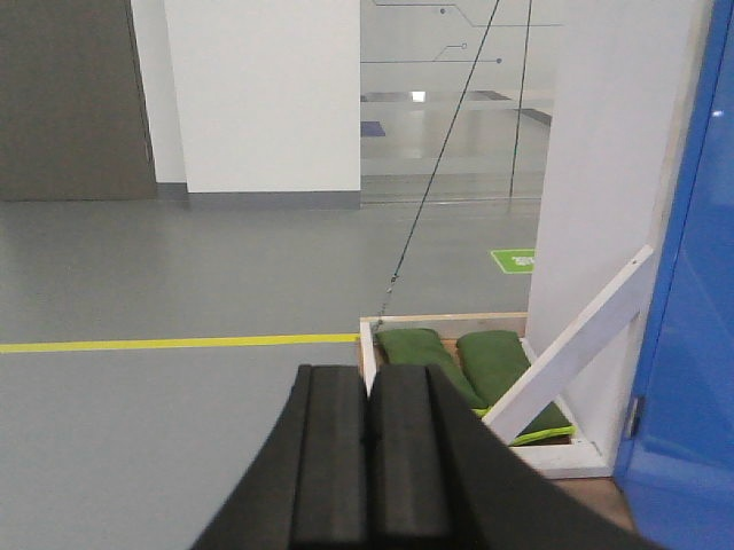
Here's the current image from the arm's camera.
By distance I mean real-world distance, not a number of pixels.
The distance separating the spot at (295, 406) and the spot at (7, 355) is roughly 2060 millimeters.
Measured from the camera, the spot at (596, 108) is 1328 millimeters away.
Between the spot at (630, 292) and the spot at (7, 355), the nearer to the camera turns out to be the spot at (630, 292).
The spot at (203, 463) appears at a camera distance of 1366 millimeters.
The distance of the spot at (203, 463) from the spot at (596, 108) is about 1256 millimeters.
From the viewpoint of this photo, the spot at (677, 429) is 1014 millimeters away.
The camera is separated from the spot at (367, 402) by 109 millimeters.
